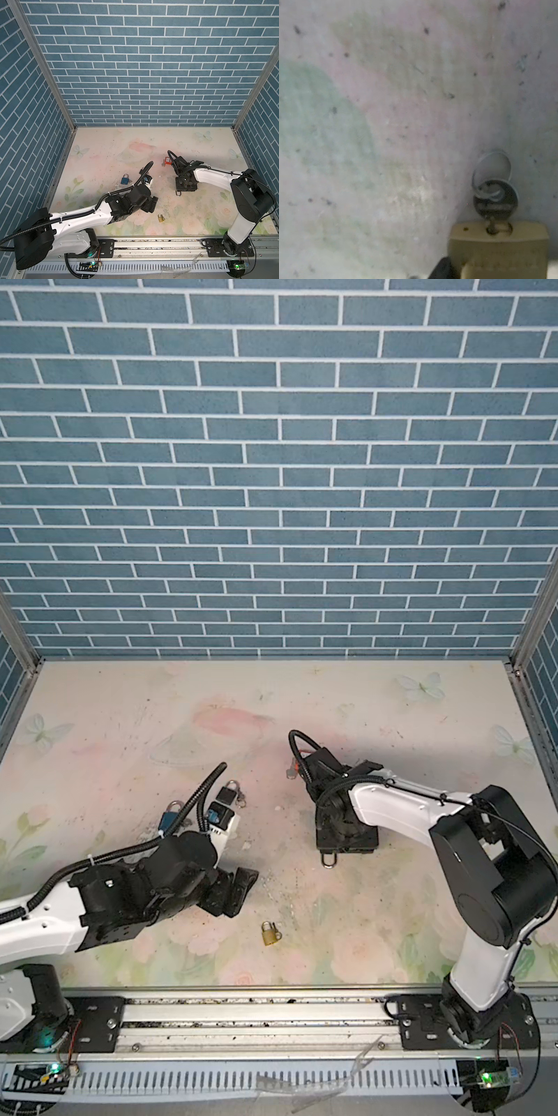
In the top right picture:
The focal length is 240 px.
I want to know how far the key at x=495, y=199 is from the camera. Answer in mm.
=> Depth: 84 mm.
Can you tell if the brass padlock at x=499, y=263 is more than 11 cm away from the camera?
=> no
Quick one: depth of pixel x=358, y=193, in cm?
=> The camera is 10.2 cm from pixel x=358, y=193.
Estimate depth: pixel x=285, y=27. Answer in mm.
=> The depth is 89 mm.
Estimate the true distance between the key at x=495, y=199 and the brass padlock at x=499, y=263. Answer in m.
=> Just about 0.020 m.
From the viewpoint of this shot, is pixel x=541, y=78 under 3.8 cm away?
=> no
